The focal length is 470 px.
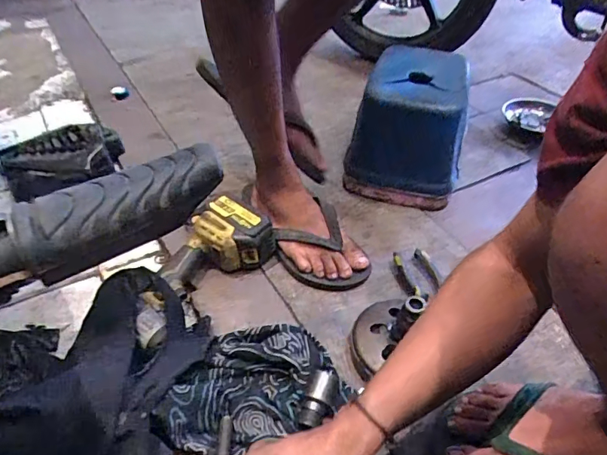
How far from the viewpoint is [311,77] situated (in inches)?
48.47

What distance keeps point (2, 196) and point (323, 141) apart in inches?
24.02

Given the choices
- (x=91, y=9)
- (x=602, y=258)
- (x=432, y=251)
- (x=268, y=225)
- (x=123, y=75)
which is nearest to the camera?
(x=602, y=258)

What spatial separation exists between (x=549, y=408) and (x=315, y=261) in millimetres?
333

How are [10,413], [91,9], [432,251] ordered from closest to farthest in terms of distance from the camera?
[10,413], [432,251], [91,9]

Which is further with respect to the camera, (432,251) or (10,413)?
(432,251)

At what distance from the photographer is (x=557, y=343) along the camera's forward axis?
24.10 inches

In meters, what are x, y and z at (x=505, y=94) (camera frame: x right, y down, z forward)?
(0.492, -0.323, 1.150)

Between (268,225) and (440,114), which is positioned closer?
(268,225)

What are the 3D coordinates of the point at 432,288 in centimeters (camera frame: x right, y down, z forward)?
(18.2, 8.6, 66.8)

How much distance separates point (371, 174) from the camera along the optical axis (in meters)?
0.791

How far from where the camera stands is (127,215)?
184 millimetres

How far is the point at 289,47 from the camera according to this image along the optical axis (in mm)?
615

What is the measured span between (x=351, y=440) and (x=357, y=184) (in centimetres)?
53.2

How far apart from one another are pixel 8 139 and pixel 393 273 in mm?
864

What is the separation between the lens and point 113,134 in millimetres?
929

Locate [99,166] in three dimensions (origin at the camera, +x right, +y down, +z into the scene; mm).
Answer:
(-354, -106, 818)

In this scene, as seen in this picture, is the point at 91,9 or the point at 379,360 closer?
the point at 379,360

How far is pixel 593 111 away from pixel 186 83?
1.020 meters

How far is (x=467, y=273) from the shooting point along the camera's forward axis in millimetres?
413

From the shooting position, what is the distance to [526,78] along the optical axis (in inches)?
48.62

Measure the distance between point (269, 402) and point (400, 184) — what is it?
0.433 m

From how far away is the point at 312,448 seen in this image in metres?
0.387
